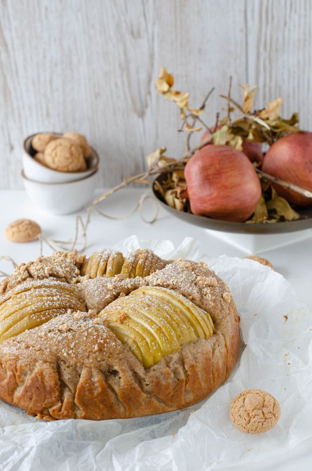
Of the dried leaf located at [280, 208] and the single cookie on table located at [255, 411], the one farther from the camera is the dried leaf.
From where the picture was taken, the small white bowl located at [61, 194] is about 41.6 inches away.
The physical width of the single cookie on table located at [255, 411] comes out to 1.6 inches.
